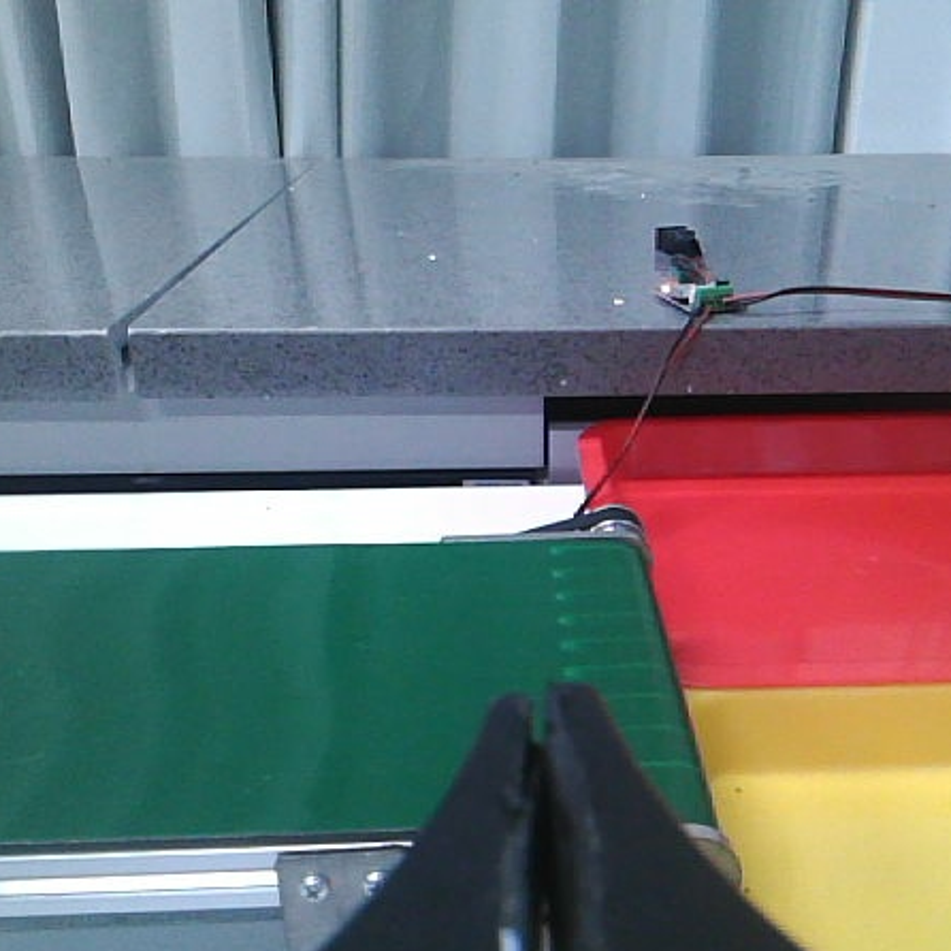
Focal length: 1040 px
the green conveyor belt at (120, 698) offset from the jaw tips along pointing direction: 16.8 cm
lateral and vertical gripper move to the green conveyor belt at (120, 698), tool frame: left 12.2 cm, then down 9.4 cm
